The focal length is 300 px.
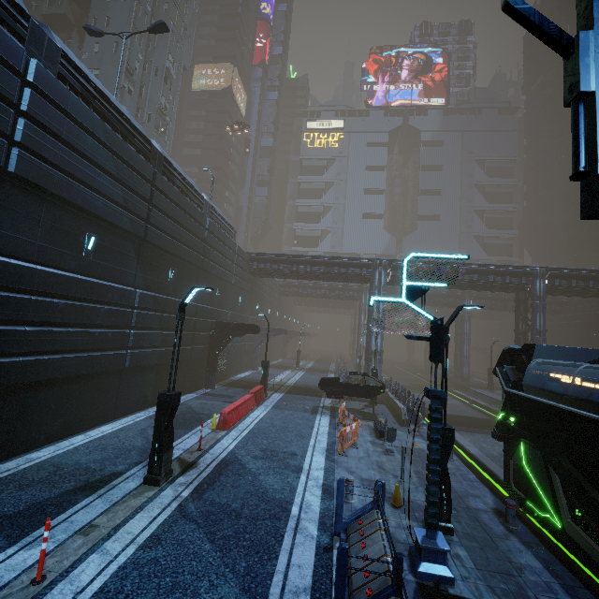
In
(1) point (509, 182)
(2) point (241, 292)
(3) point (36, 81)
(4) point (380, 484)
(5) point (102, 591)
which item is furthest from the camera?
(1) point (509, 182)

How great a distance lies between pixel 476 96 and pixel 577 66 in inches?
3755

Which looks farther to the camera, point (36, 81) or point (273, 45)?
point (273, 45)

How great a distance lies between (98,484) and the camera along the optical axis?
321 inches

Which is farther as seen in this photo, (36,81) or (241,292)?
(241,292)

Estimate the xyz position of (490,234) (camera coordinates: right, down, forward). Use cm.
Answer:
(4214, -1432, 6594)

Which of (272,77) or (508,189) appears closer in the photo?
(508,189)

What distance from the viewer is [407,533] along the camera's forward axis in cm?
721

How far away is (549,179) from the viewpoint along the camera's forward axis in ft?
216

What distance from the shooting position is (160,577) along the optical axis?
5.34 metres

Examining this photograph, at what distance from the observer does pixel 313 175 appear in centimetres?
7369

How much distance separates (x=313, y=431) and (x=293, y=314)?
4783 centimetres

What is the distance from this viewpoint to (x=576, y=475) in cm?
656

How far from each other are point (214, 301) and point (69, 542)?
17858 millimetres

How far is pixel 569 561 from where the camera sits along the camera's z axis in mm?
8031

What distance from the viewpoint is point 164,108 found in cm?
3694

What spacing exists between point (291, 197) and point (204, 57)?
32991 mm

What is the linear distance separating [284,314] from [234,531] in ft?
152

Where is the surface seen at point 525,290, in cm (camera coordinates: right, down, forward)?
(2087, -82, 2766)

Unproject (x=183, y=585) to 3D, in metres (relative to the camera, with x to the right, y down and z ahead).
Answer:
(-2.02, 4.99, 5.23)

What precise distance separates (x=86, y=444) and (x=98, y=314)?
15.5ft

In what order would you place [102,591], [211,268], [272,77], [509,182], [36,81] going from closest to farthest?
[102,591], [36,81], [211,268], [509,182], [272,77]

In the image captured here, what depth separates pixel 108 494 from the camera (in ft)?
25.3
